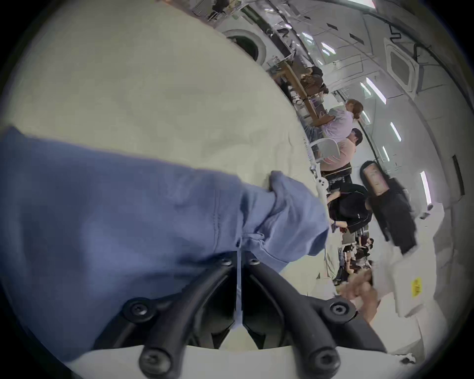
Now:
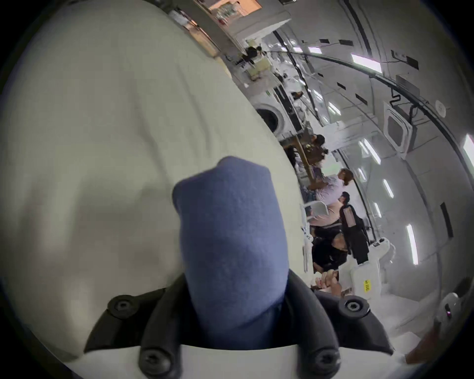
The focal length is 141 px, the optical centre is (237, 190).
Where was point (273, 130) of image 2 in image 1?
[255, 58]
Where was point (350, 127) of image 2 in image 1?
[348, 66]
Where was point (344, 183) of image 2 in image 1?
[354, 117]
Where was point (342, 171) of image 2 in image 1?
[349, 102]
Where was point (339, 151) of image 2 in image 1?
[339, 93]
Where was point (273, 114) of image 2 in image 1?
[249, 40]
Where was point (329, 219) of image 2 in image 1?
[341, 163]
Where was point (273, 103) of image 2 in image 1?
[245, 26]
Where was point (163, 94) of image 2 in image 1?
out of view
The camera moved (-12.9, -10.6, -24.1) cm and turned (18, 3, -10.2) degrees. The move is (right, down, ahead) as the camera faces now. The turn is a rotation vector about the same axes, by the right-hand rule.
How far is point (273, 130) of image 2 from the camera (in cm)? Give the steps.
Same point in image 1: (255, 58)
Lens distortion: too large to triangulate
Depth ≈ 139.9 cm
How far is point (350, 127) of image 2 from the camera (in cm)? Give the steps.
Same point in image 1: (348, 66)
Lens distortion: too large to triangulate
Depth ≈ 484.0 cm
